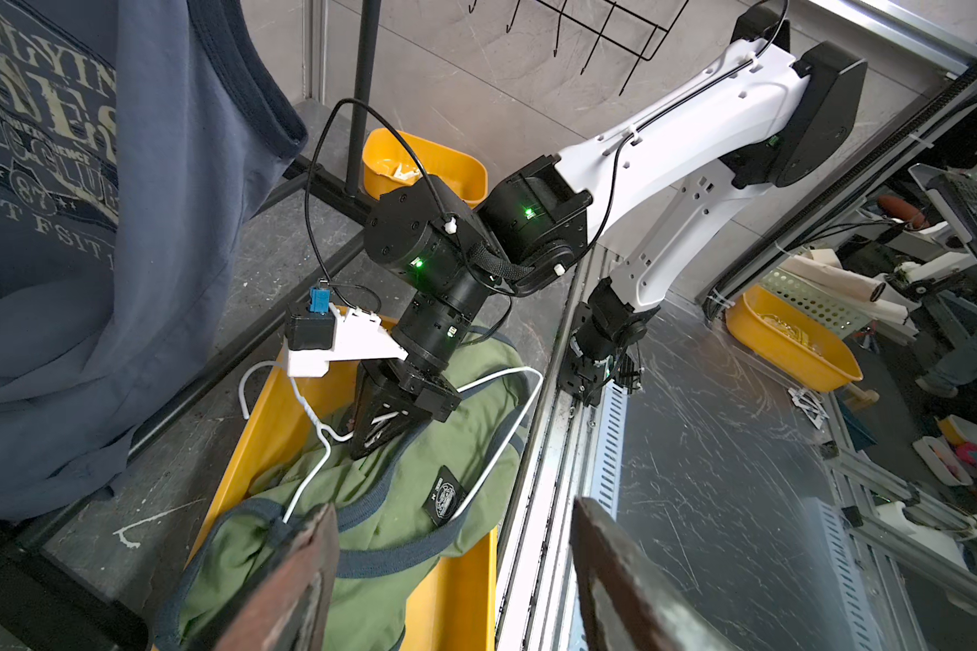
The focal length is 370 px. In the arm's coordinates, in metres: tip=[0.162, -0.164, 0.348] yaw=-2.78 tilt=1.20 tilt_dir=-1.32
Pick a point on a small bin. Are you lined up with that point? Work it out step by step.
Small bin: at (452, 600)
Where the gripper would land if lowered vertically: (370, 610)
Error right in the picture ≈ 0.086 m
Error up in the picture ≈ 0.016 m
Picture right, in the arm's axes = (cos(yaw), sin(yaw)) = (cos(-2.78), sin(-2.78)) = (-0.935, -0.354)
Picture up, in the arm's axes = (-sin(yaw), cos(yaw)) = (0.354, -0.935)
Move = error right × picture right + error up × picture up = 0.086 × (-0.935, -0.354) + 0.016 × (0.354, -0.935) = (-0.075, -0.045) m
New position = tip + move = (0.162, -0.164) + (-0.075, -0.045) = (0.087, -0.209) m
Length of the move = √((-0.075)² + (-0.045)²) = 0.087 m
Lined up (within 0.02 m)? 0.087 ≥ 0.02, so no
